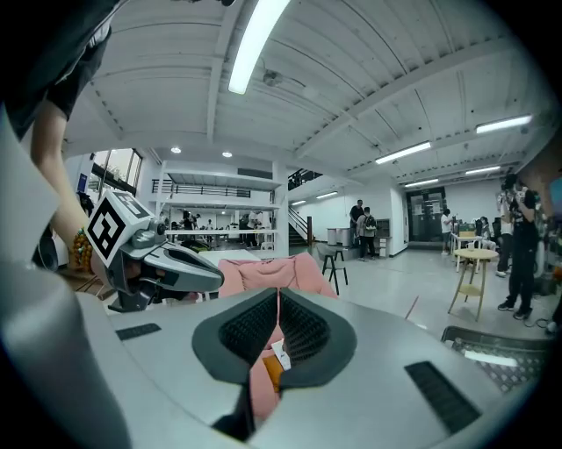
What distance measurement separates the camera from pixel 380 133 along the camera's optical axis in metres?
2.021

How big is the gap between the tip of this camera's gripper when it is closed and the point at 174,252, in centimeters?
17.2

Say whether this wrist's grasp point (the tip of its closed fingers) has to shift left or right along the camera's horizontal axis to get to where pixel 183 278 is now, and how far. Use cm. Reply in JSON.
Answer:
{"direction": "left", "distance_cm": 11.1}

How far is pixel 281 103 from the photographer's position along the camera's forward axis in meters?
1.655

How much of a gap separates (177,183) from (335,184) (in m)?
5.072

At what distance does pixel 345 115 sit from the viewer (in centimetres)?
169.0

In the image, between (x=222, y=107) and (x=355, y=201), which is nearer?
(x=222, y=107)

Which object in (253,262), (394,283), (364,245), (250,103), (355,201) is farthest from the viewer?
(355,201)

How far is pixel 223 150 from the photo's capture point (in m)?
2.510

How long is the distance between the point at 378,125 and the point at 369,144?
0.668 m

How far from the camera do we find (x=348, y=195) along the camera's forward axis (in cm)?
509.7

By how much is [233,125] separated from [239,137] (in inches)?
14.31

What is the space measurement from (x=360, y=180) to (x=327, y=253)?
12.284ft

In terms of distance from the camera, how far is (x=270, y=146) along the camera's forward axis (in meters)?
2.871

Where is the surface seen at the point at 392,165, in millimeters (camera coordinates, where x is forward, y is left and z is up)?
(3144, -3503, 1774)

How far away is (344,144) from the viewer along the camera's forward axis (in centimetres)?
262.2

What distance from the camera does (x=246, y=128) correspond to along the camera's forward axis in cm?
221.9

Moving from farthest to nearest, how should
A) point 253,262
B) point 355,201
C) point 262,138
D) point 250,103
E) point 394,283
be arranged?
point 355,201 > point 262,138 > point 394,283 > point 250,103 > point 253,262

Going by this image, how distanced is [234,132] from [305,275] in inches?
111.99

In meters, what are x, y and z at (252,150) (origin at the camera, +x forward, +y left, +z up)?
(2.709, 0.584, 1.614)

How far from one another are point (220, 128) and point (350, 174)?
3.881m

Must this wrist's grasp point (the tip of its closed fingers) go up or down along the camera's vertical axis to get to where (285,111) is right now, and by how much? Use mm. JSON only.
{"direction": "up", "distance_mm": 1908}

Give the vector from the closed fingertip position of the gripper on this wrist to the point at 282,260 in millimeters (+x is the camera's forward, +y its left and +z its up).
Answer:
(813, -32, -210)

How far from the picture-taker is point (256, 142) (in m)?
2.725

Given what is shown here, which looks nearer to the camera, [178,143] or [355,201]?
[178,143]

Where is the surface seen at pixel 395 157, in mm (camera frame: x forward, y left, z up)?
(2083, -2450, 1378)

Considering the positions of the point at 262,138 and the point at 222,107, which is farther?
the point at 262,138
